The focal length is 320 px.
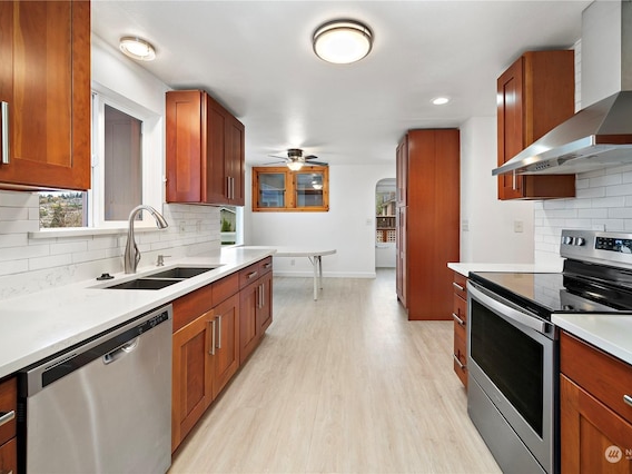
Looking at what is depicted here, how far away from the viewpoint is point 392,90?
9.10ft

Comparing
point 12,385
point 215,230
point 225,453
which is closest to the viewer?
point 12,385

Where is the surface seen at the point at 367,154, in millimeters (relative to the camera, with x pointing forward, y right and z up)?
(5577, 931, 1472)

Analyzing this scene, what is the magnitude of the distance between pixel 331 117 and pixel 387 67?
1.31m

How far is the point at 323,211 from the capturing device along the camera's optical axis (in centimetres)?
680

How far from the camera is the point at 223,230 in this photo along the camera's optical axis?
6261 mm

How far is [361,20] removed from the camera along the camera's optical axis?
181 centimetres

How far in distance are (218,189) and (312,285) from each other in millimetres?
3460

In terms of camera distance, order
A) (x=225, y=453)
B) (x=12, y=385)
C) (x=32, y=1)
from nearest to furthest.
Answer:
(x=12, y=385), (x=32, y=1), (x=225, y=453)

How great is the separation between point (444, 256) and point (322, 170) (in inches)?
144

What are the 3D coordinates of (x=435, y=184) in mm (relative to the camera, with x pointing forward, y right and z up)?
(3846, 1489, 655)

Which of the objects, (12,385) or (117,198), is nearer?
(12,385)

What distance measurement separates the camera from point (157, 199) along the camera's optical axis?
2638mm

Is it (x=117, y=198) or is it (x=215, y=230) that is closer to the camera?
(x=117, y=198)

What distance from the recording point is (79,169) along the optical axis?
1.39 m

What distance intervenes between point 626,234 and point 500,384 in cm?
92

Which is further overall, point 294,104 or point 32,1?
point 294,104

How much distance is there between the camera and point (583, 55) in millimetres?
1668

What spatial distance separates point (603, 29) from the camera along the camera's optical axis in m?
1.52

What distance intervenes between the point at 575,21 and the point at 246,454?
2989 mm

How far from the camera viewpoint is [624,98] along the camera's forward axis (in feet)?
4.16

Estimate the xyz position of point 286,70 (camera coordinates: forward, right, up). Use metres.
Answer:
(2.47, -0.22, 1.29)

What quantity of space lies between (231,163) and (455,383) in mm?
2814
